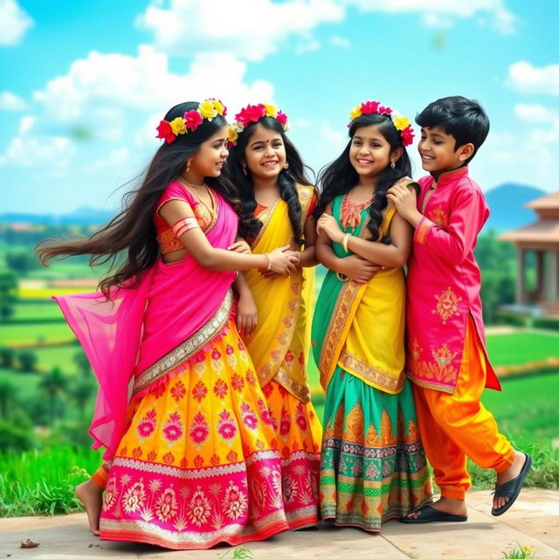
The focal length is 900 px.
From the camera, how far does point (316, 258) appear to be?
409 cm

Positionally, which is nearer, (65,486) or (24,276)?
(65,486)

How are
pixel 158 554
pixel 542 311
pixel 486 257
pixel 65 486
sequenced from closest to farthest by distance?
pixel 158 554, pixel 65 486, pixel 542 311, pixel 486 257

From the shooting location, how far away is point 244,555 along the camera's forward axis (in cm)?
345

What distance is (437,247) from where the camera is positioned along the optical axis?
376 centimetres

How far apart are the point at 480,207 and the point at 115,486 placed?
1942 mm

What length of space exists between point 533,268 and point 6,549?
24.4m

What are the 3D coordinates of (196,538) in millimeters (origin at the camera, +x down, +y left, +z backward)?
(1061, 338, -3689)

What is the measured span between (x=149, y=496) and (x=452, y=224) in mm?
1688

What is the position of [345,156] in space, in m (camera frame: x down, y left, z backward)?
(-0.56, -0.30, -4.08)

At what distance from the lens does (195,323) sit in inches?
150

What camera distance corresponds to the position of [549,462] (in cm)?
501

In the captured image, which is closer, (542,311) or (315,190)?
(315,190)

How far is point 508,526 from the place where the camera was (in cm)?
400

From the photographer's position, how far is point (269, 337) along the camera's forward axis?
400cm

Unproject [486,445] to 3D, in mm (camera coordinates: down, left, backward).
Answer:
(713, -890, -3879)

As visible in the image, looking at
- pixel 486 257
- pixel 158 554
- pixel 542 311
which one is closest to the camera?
pixel 158 554

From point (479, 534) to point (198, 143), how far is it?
2.06 meters

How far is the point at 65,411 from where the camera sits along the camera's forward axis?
90.8 feet

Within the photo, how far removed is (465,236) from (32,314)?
1157 inches

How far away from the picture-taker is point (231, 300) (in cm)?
395

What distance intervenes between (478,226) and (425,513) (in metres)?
1.29

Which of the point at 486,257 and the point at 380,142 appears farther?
the point at 486,257
